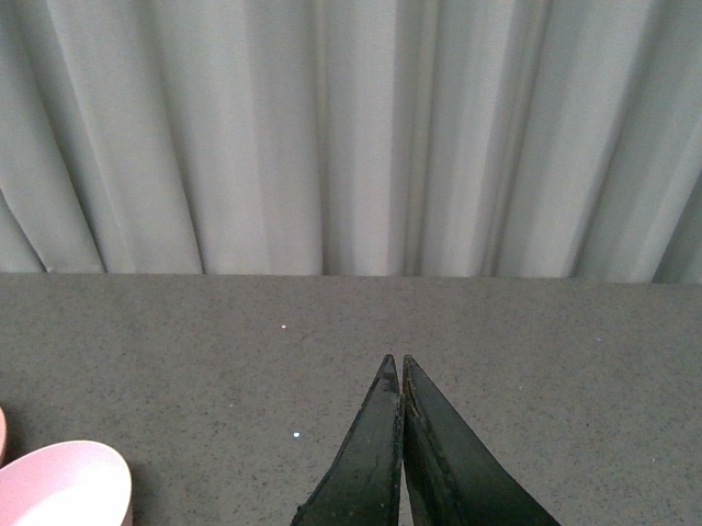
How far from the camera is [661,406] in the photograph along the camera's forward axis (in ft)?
1.431

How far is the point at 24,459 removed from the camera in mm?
334

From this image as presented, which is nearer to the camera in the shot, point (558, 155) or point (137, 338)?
point (137, 338)

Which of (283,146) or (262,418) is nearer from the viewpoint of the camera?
(262,418)

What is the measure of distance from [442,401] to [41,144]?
61.1cm

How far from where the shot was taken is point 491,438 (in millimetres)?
403

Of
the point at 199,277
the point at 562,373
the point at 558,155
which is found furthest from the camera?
the point at 199,277

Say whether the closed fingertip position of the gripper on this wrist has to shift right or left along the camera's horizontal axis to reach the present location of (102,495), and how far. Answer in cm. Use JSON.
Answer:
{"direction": "left", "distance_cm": 20.6}

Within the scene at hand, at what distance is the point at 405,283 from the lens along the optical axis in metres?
0.619

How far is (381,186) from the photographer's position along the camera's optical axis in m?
0.571

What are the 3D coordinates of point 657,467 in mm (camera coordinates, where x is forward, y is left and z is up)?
(379, -268, -175)

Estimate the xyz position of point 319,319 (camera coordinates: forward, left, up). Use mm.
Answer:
(547, 40, -64)

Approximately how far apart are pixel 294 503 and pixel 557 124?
518 millimetres

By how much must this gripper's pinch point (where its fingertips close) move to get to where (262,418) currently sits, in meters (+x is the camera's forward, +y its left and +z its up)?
(0.322, 0.094, -0.123)

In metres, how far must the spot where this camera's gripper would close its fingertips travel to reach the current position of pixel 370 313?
0.458

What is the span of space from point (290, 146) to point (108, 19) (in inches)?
8.74

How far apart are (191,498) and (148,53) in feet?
1.479

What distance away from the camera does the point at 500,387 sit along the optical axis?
0.456 m

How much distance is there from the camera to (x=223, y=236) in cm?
61.1

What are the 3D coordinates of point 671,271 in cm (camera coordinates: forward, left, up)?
(65.2, -48.3, -0.4)

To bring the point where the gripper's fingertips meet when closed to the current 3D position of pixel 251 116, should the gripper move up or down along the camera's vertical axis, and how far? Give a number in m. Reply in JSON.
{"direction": "up", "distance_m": 0.198}

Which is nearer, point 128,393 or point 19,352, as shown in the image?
point 128,393

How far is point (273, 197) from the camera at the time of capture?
563 millimetres

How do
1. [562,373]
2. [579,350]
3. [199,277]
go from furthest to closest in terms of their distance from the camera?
[199,277]
[579,350]
[562,373]

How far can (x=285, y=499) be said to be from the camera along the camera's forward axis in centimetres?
35.4

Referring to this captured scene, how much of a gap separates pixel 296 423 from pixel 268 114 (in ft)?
1.118

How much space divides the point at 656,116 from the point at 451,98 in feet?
0.846
